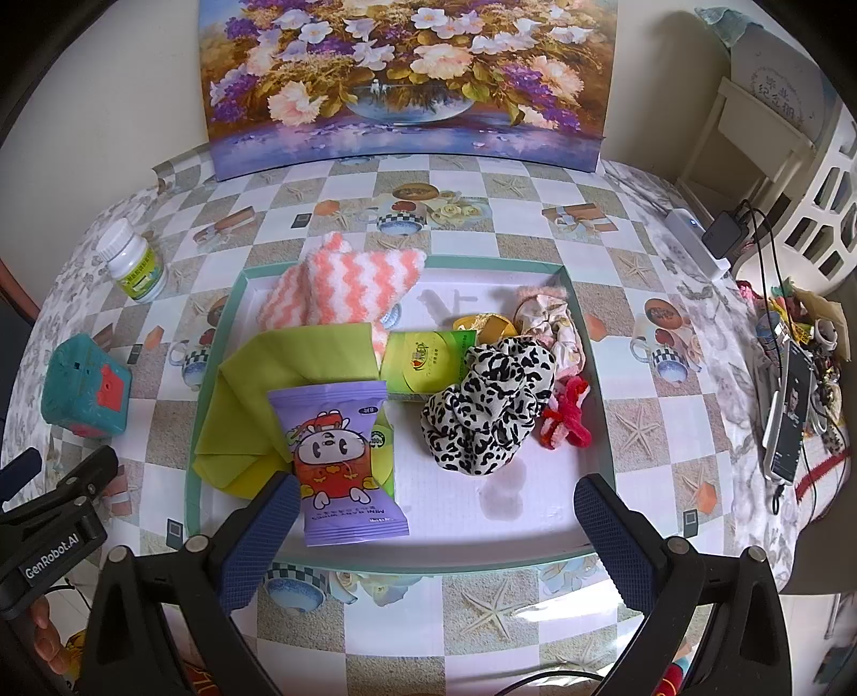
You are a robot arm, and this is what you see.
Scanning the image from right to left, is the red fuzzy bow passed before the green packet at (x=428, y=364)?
Yes.

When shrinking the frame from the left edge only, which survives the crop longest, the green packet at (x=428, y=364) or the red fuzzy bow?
The red fuzzy bow.

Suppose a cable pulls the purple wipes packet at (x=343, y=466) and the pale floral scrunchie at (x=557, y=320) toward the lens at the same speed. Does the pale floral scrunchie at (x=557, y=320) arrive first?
No.

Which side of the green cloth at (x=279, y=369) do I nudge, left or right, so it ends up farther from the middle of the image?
Right.

